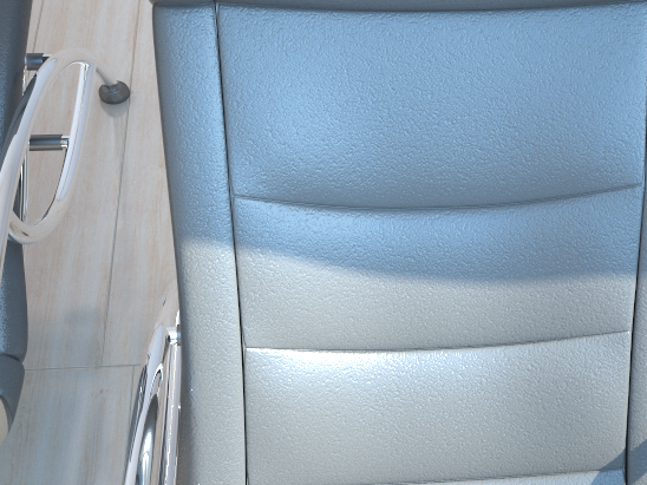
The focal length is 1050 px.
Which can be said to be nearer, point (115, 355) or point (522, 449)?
point (522, 449)

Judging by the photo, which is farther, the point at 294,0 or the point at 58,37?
the point at 58,37

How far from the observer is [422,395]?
144cm

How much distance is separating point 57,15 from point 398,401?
1.74 metres

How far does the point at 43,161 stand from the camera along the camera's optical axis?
2.44 metres

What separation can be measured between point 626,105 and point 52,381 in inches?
49.9

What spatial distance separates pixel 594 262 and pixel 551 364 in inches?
6.1

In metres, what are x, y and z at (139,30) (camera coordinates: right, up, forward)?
(-0.48, 0.55, 2.73)

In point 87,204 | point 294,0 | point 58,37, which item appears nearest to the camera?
point 294,0

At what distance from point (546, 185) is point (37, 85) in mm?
853

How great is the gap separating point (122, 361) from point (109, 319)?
0.11 metres

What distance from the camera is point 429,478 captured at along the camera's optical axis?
1475mm

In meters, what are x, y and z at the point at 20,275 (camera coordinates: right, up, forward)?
(-0.49, -0.05, 1.74)

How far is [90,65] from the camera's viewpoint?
2196 millimetres

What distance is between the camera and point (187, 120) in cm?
129

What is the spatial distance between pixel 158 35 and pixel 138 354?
38.3 inches

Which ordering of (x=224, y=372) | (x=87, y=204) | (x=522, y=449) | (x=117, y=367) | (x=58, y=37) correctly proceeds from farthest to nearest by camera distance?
1. (x=58, y=37)
2. (x=87, y=204)
3. (x=117, y=367)
4. (x=522, y=449)
5. (x=224, y=372)

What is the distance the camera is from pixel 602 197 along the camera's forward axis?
135cm

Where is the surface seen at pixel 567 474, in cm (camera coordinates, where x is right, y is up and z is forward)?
(34, -32, 146)

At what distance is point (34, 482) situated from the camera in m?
1.96

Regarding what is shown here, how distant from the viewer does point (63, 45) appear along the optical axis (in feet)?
8.81

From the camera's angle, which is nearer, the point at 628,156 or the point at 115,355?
the point at 628,156

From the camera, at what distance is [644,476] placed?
144 cm
